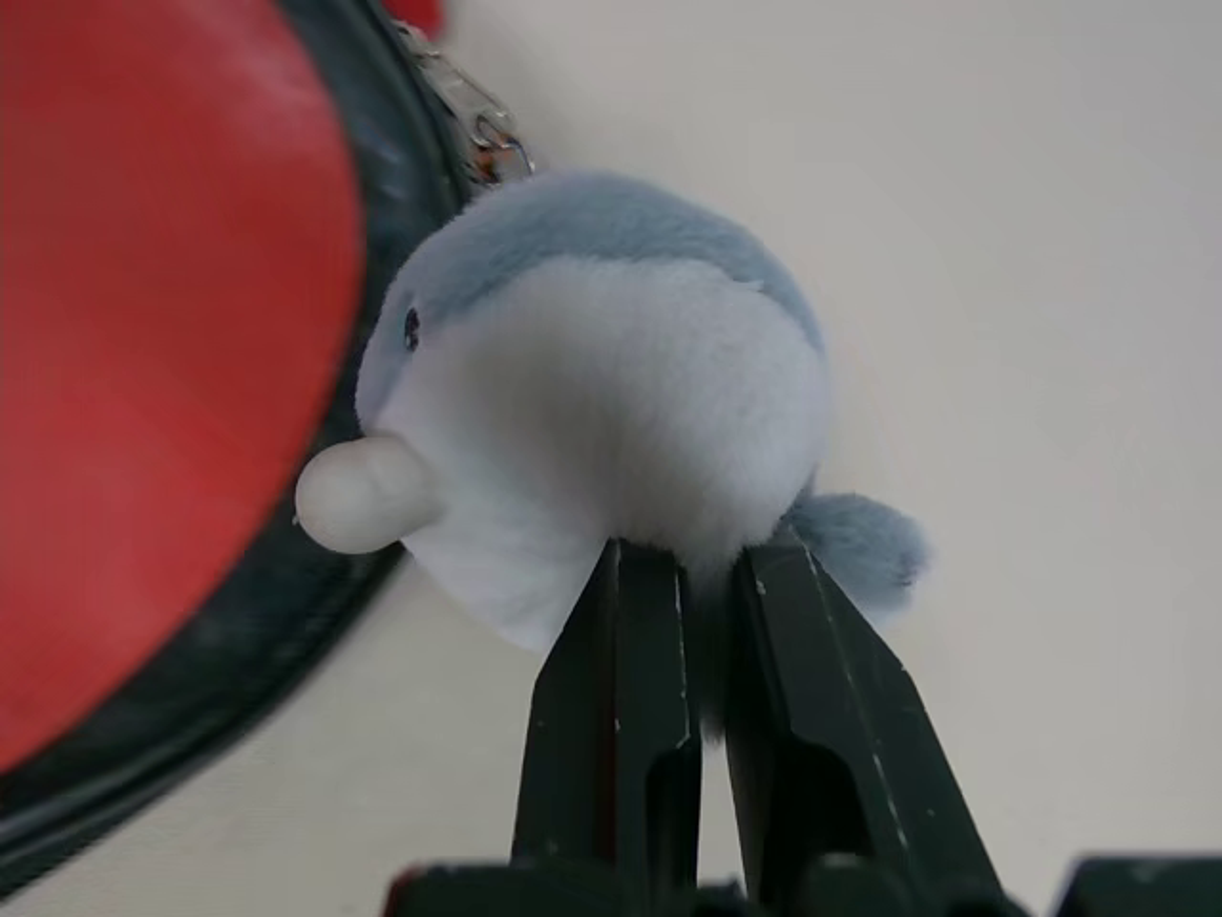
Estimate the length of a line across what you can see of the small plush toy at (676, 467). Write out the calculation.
True span ≈ 8.0 cm
Edges: (384, 303), (905, 596)
Apparent span = sqrt((905 - 384)^2 + (596 - 303)^2) = 598 px
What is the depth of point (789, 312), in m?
0.093
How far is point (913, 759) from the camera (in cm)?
6.1
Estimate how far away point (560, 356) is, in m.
0.088
